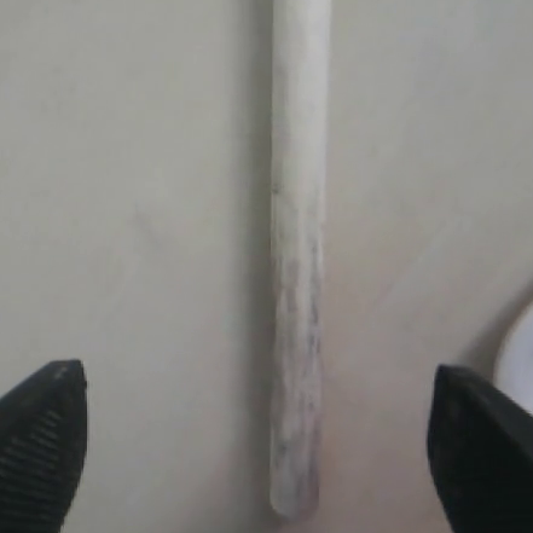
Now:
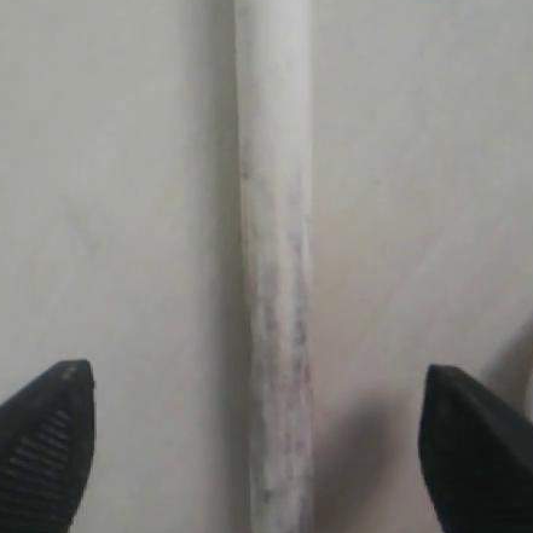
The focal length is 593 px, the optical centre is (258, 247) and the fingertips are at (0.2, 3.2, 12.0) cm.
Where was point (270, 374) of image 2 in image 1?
[289, 346]
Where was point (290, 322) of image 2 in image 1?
[306, 306]
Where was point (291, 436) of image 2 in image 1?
[305, 399]
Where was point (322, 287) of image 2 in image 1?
[332, 279]
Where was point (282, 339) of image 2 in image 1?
[299, 319]
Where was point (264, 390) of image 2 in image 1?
[284, 360]
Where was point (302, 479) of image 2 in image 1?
[313, 434]
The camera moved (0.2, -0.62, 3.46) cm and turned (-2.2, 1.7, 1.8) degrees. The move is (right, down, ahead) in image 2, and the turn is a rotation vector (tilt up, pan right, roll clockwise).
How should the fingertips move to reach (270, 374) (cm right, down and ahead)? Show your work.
Match in image 1: (289, 346)
Lens distortion: small
Corrected for the turn = (289, 346) rotated by (2.2, -1.7, -1.8) degrees = (274, 322)
Parallax in y = 322 - 374 = -52 px
Pixels from centre = 322 - 247 = 75 px
Depth = (focal length · move down - pixels from centre · move ahead) / parallax = (593 · (-0.62) - 75 · 3.46) / (-52) = (-367.66 - 259.5) / (-52) = -627.16 / (-52) = 12.1 cm
Right of the camera = (x - centre x) · depth / focal length = (270 - 258) · 12.1 / 593 = 0.2 cm
Down from the camera = (y - centre y) · depth / focal length = (374 - 247) · 12.1 / 593 = 2.6 cm
Offset = (right, down, depth) - fingertips = (0.2, 2.6, 12.1) - (0.2, 3.2, 12.0) = (0.0, -0.6, 0.1) cm
Between the fingers? yes
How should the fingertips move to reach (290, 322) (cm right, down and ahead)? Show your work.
Match in image 1: (306, 306)
Lens distortion: small
Corrected for the turn = (306, 306) rotated by (2.2, -1.7, -1.8) degrees = (290, 282)
Parallax in y = 282 - 322 = -40 px
Pixels from centre = 282 - 247 = 35 px
Depth = (focal length · move down - pixels from centre · move ahead) / parallax = (593 · (-0.62) - 35 · 3.46) / (-40) = (-367.66 - 121.1) / (-40) = -488.76 / (-40) = 12.2 cm
Right of the camera = (x - centre x) · depth / focal length = (290 - 258) · 12.2 / 593 = 0.7 cm
Down from the camera = (y - centre y) · depth / focal length = (322 - 247) · 12.2 / 593 = 1.5 cm
Offset = (right, down, depth) - fingertips = (0.7, 1.5, 12.2) - (0.2, 3.2, 12.0) = (0.5, -1.7, 0.2) cm
Between the fingers? maybe
